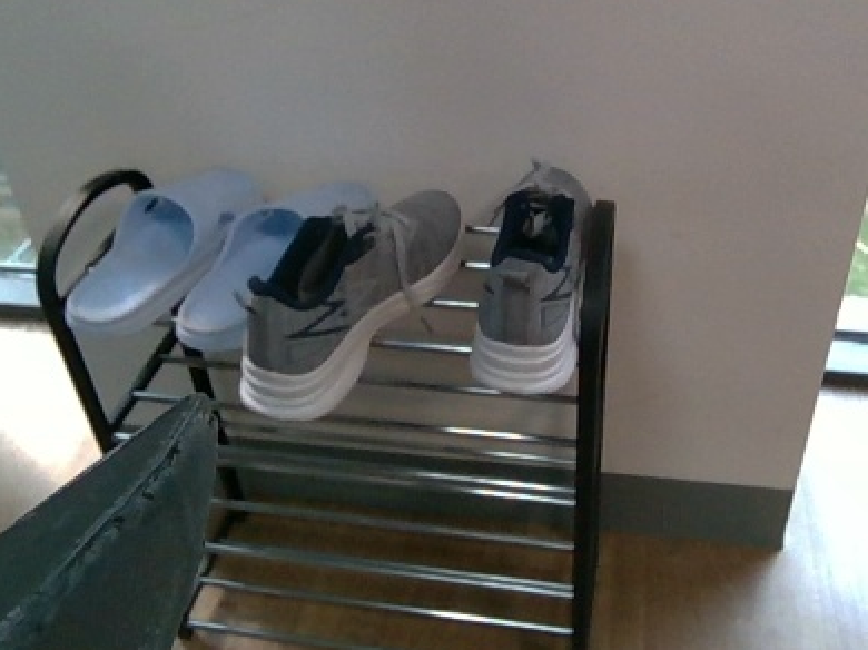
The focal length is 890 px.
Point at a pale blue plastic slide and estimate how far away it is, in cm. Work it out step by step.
Pixel: (172, 223)
Edge pixels: (118, 220), (197, 281)
Size in the image = √((197 − 118)² + (281 − 220)²) = 100 px
True size ≈ 8.0 cm
Distance from the camera = focal length × true size ÷ size in the image = 890 × 8.0 ÷ 100 = 71.2 cm
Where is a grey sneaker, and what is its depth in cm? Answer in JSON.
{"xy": [357, 268], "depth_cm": 61.1}
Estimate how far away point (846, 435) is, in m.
1.067
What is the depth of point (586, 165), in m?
0.712
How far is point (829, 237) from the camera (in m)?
0.726
